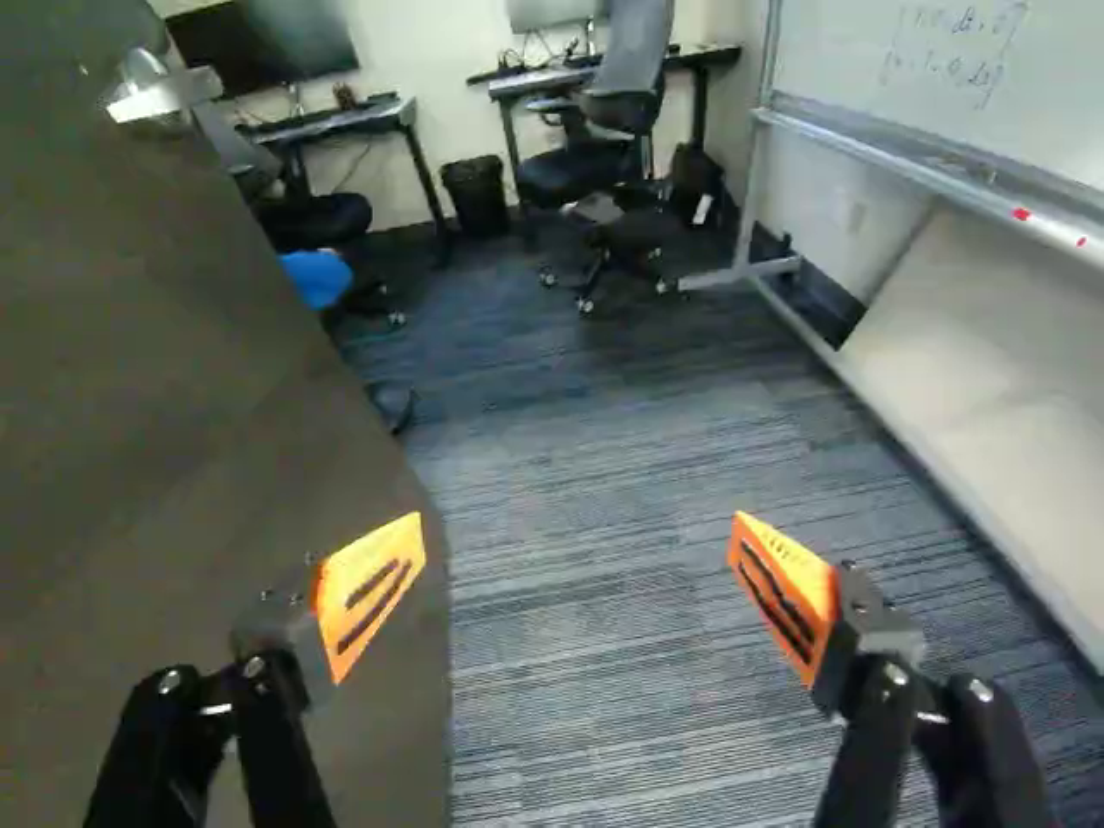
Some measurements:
Estimate the bin at (473,181)'s real width, not how big it looks in the image. In metres, please. Just the number.
Answer:
0.32
Estimate how far from the lens the whiteboard at (997,76) is. In metres, please. Just the number.
Answer:
0.67
